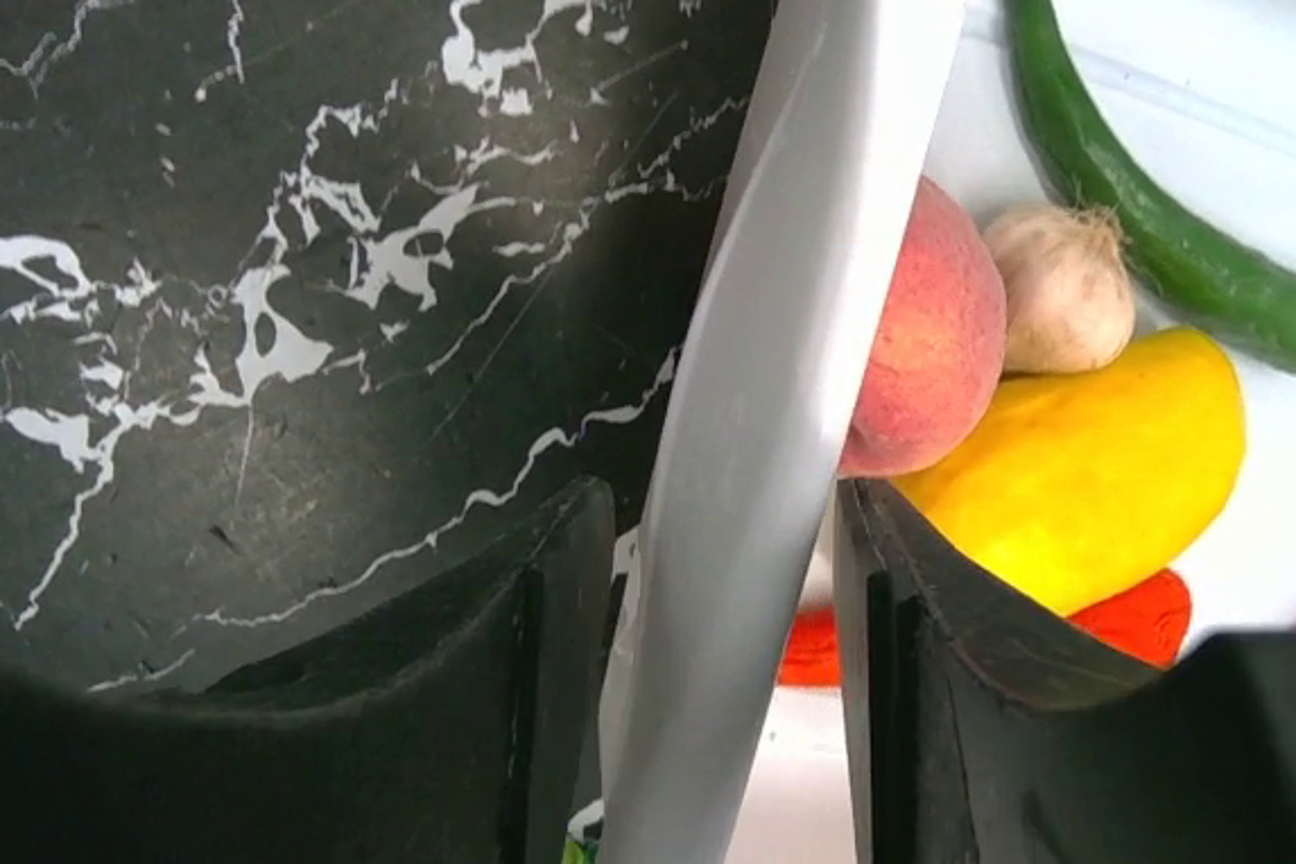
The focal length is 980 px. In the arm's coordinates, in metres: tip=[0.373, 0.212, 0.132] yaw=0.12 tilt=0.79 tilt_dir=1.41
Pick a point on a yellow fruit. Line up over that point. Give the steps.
Yellow fruit: at (1082, 485)
Spot straight below the gripper: (720, 494)
Error right in the picture ~ 0.113 m
Error up in the picture ~ -0.023 m
Picture right, in the arm's axes = (cos(yaw), sin(yaw)) = (cos(0.12), sin(0.12)) = (0.993, 0.120)
Picture up, in the arm's axes = (-sin(yaw), cos(yaw)) = (-0.120, 0.993)
Move = error right * picture right + error up * picture up = 0.113 * (0.993, 0.120) + (-0.023) * (-0.120, 0.993) = (0.115, -0.009) m
New position = tip + move = (0.373, 0.212) + (0.115, -0.009) = (0.488, 0.203) m
Length of the move = sqrt(0.115**2 + (-0.009)**2) = 0.115 m
Already lined up (within 0.02 m)? 0.115 >= 0.02, so no
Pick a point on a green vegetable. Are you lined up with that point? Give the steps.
Green vegetable: at (1242, 297)
Spot straight below the gripper: (720, 494)
Error right in the picture ~ 0.173 m
Error up in the picture ~ 0.024 m
Picture right, in the arm's axes = (cos(yaw), sin(yaw)) = (cos(0.12), sin(0.12)) = (0.993, 0.120)
Picture up, in the arm's axes = (-sin(yaw), cos(yaw)) = (-0.120, 0.993)
Move = error right * picture right + error up * picture up = 0.173 * (0.993, 0.120) + 0.024 * (-0.120, 0.993) = (0.169, 0.045) m
New position = tip + move = (0.373, 0.212) + (0.169, 0.045) = (0.542, 0.257) m
Length of the move = sqrt(0.169**2 + 0.045**2) = 0.175 m
Lined up (within 0.02 m)? 0.175 >= 0.02, so no
